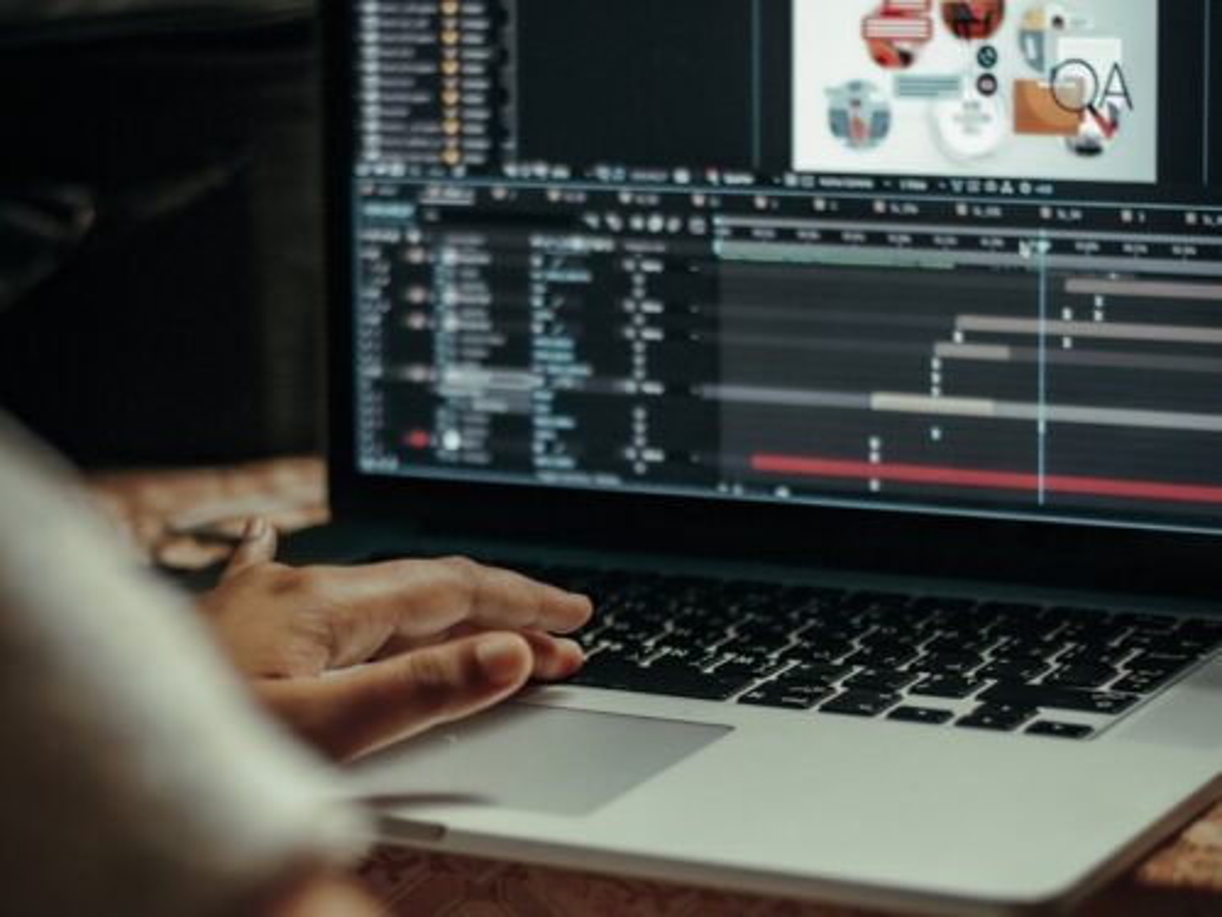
Input: Find the distance between the trackpad and the camera. Use m. Tell me briefly.
Output: The camera is separated from the trackpad by 0.945 metres.
